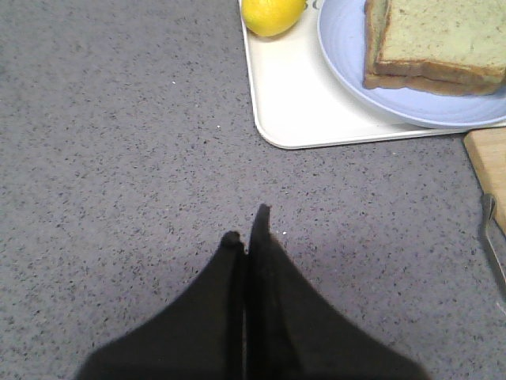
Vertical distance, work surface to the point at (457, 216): 0.0 inches.
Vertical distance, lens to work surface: 12.4 inches.
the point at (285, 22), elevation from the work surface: 1.1 inches.
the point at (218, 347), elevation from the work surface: 9.7 inches.
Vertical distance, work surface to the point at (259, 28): 1.1 inches.
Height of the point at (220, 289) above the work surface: 9.0 inches.
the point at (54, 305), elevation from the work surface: 0.0 inches.
